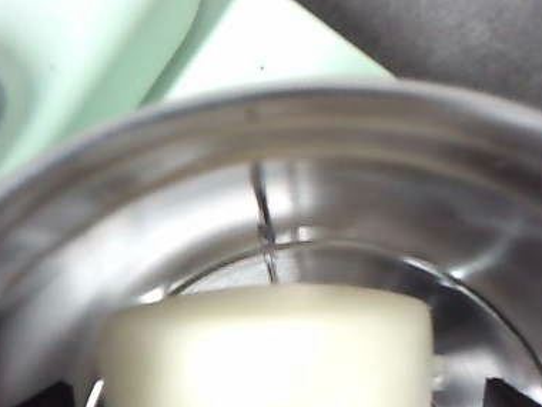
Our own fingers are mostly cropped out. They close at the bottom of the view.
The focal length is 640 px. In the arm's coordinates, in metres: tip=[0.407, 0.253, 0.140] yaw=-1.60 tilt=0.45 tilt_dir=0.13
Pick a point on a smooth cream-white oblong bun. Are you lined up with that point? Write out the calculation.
Smooth cream-white oblong bun: pixel (268, 400)
Where the gripper would land: (283, 402)
Offset right in the image ≈ -0.001 m
Offset up in the image ≈ 0.005 m
Image right, in the arm's axes = (cos(yaw), sin(yaw)) = (cos(-1.60), sin(-1.60)) = (-0.029, -1.000)
Image up, in the arm's axes = (-sin(yaw), cos(yaw)) = (1.000, -0.029)
Move = offset right · image right + offset up · image up = -0.001 · (-0.029, -1.000) + 0.005 · (1.000, -0.029) = (0.005, 0.001) m
New position = tip + move = (0.407, 0.253) + (0.005, 0.001) = (0.412, 0.254) m
Distance to move = √(0.005² + 0.001²) = 0.005 m
Lined up (within 0.02 m)? 0.005 < 0.02, so yes
